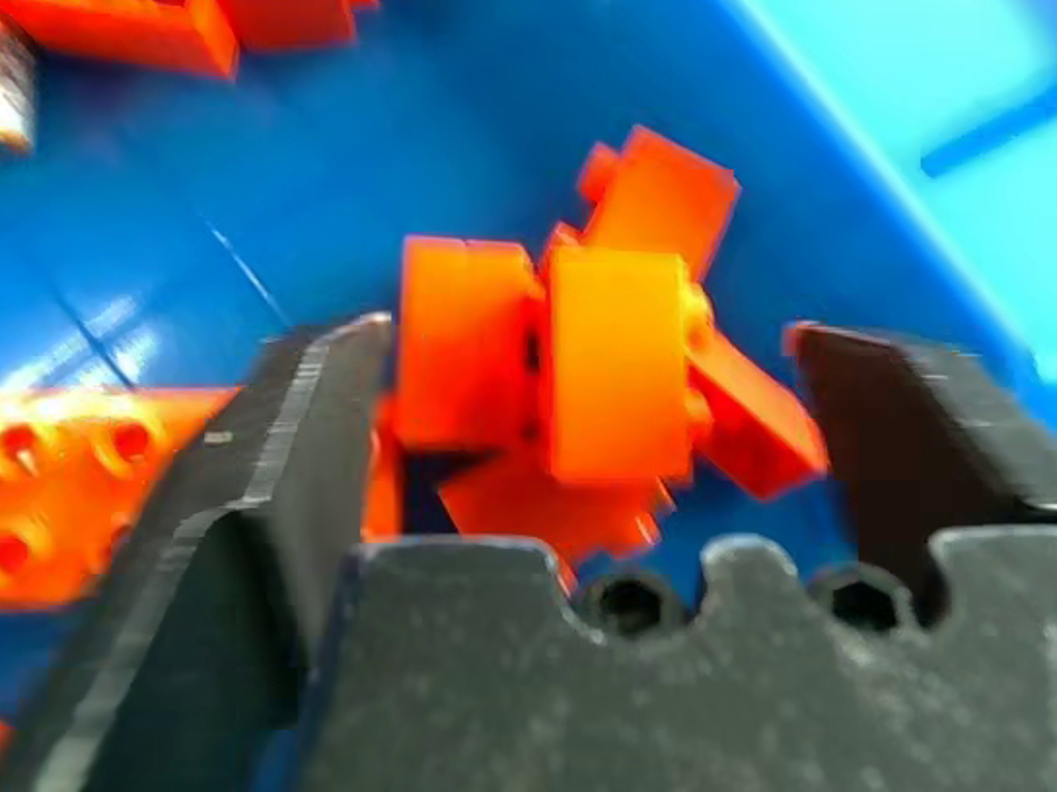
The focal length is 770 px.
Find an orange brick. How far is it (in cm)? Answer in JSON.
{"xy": [472, 290], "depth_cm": 12.1}
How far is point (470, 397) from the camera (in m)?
0.118
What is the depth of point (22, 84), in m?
0.132
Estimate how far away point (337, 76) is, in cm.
14.7
